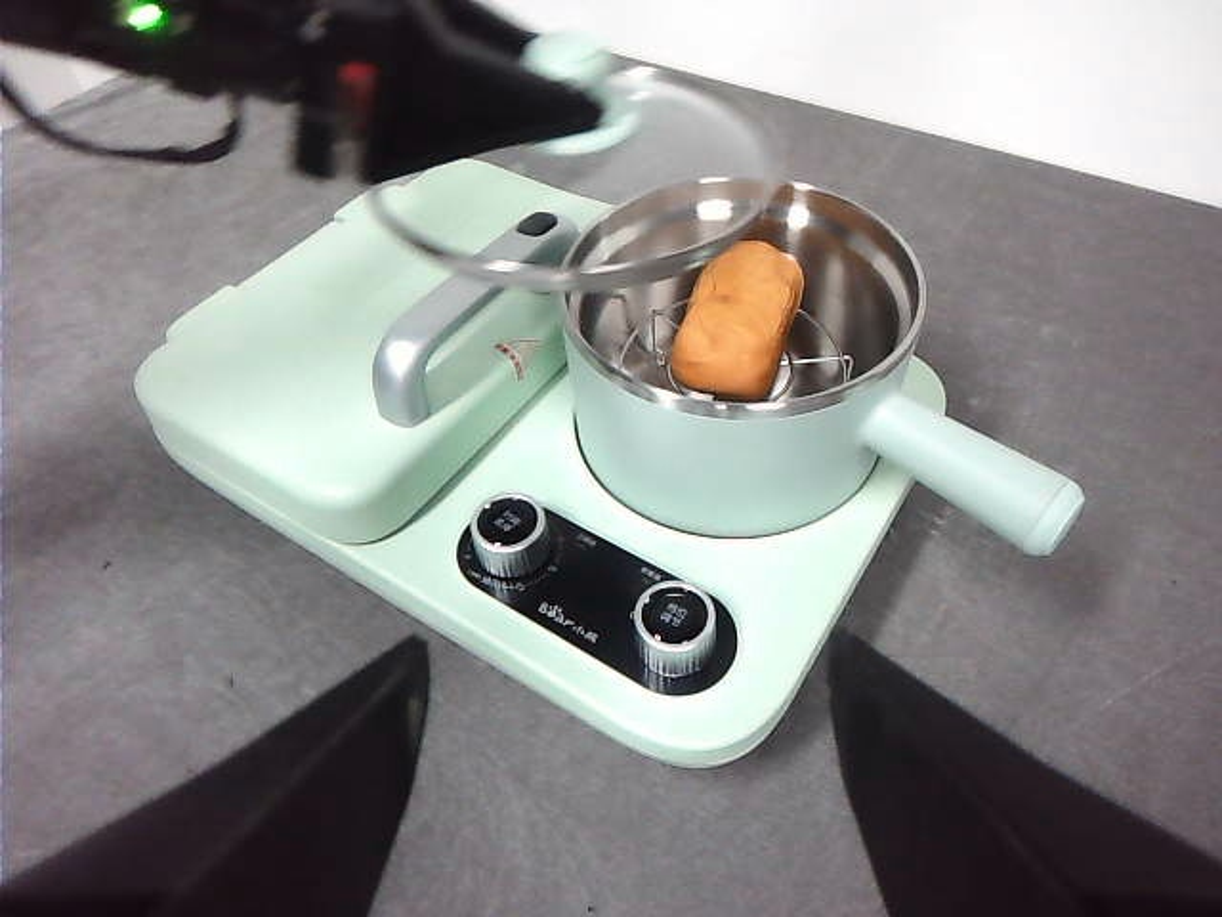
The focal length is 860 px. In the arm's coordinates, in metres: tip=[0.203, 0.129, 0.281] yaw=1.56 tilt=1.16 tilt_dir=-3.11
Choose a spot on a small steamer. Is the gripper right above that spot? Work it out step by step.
Small steamer: at (745, 440)
Spot straight below the gripper: below the picture
Offset right in the picture ≈ 0.034 m
Offset up in the picture ≈ 0.176 m
Picture right, in the arm's axes = (cos(yaw), sin(yaw)) = (cos(1.56), sin(1.56)) = (0.011, 1.000)
Picture up, in the arm's axes = (-sin(yaw), cos(yaw)) = (-1.000, 0.011)
Move = offset right * picture right + offset up * picture up = 0.034 * (0.011, 1.000) + 0.176 * (-1.000, 0.011) = (-0.176, 0.036) m
New position = tip + move = (0.203, 0.129) + (-0.176, 0.036) = (0.027, 0.165) m
Length of the move = sqrt((-0.176)^2 + 0.036^2) = 0.180 m
Lined up (within 0.02 m)? 0.180 >= 0.02, so no
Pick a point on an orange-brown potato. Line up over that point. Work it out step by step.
Orange-brown potato: at (734, 321)
Spot straight below the gripper: below the picture
Offset right in the picture ≈ 0.035 m
Offset up in the picture ≈ 0.231 m
Picture right, in the arm's axes = (cos(yaw), sin(yaw)) = (cos(1.56), sin(1.56)) = (0.011, 1.000)
Picture up, in the arm's axes = (-sin(yaw), cos(yaw)) = (-1.000, 0.011)
Move = offset right * picture right + offset up * picture up = 0.035 * (0.011, 1.000) + 0.231 * (-1.000, 0.011) = (-0.231, 0.038) m
New position = tip + move = (0.203, 0.129) + (-0.231, 0.038) = (-0.028, 0.167) m
Length of the move = sqrt((-0.231)^2 + 0.038^2) = 0.234 m
Lined up already (within 0.02 m)? 0.234 >= 0.02, so no
